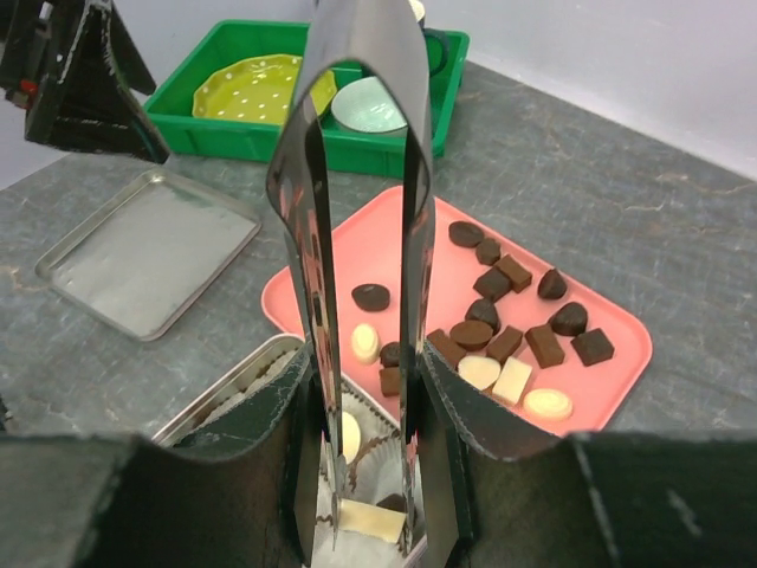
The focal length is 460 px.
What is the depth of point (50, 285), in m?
0.483
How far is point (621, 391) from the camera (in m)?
0.373
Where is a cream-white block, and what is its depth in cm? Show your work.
Location: (374, 521)
Edges: (339, 513), (402, 529)
Size in pixels = √((402 − 339)² + (529 − 513)²) = 65 px
True size ≈ 3.6 cm
Depth = focal length × true size / size in pixels = 460 × 3.6 / 65 = 25.5 cm
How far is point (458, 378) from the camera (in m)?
0.109
